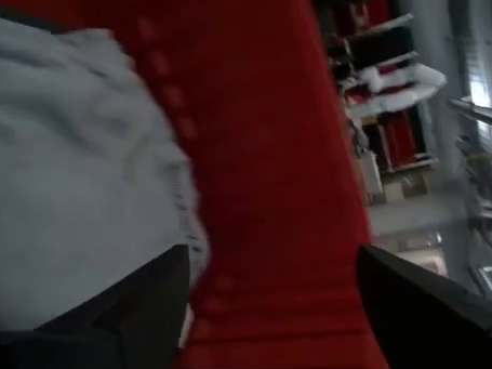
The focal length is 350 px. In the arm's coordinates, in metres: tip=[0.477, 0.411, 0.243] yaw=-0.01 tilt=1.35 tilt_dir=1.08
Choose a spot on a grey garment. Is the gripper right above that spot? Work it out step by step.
Grey garment: pixel (38, 153)
Where the gripper would land: (35, 317)
Offset right in the image ≈ -0.037 m
Offset up in the image ≈ 0.059 m
Image right, in the arm's axes = (cos(yaw), sin(yaw)) = (cos(-0.01), sin(-0.01)) = (1.000, -0.010)
Image up, in the arm's axes = (-sin(yaw), cos(yaw)) = (0.010, 1.000)
Move = offset right × image right + offset up × image up = -0.037 × (1.000, -0.010) + 0.059 × (0.010, 1.000) = (-0.036, 0.059) m
Goal = tip + move = (0.477, 0.411) + (-0.036, 0.059) = (0.441, 0.470) m
Length of the move = √((-0.036)² + 0.059²) = 0.069 m
Lined up (within 0.02 m)? 0.069 ≥ 0.02, so no
